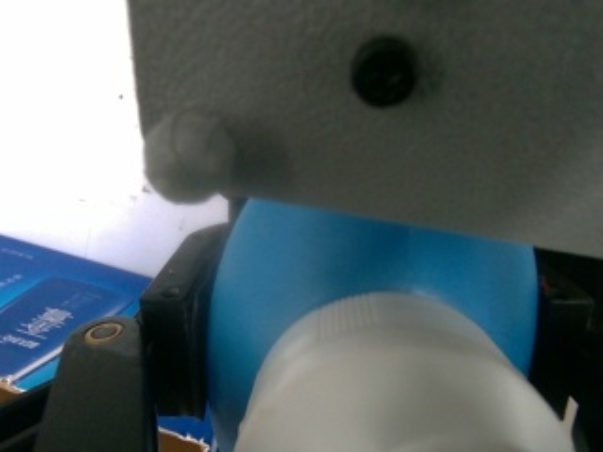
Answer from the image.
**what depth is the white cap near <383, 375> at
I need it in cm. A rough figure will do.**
Approx. 5 centimeters.

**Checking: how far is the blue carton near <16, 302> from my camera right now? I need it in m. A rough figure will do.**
Approx. 0.27 meters.

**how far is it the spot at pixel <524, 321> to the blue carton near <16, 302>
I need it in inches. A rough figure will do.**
Approx. 12 inches.

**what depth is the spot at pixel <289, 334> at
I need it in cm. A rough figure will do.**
Approx. 7 centimeters.

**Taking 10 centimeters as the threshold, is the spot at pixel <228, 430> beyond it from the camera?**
No.

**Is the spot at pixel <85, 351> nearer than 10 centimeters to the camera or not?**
Yes.

